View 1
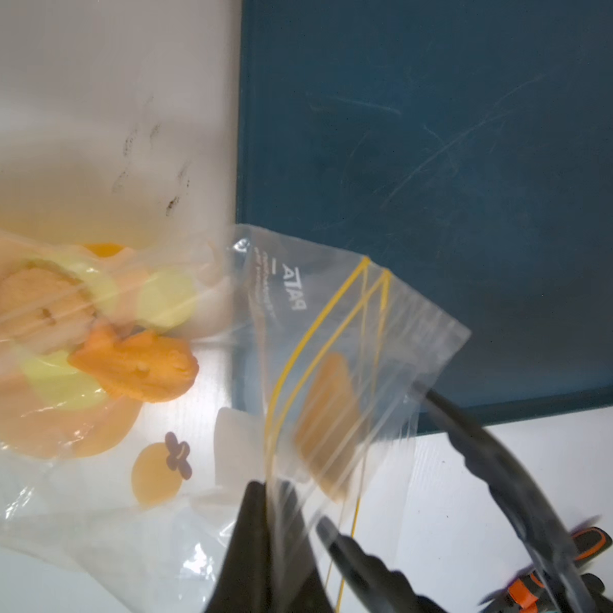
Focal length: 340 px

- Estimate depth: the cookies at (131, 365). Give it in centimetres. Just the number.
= 16.2
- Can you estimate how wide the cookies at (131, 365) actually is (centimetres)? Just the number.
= 3.0
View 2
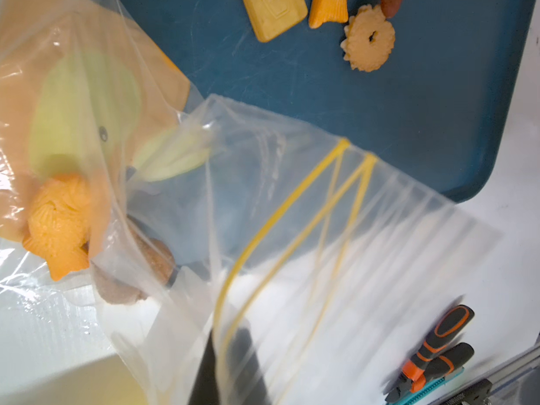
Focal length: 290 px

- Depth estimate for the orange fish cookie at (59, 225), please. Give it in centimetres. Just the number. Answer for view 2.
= 15.3
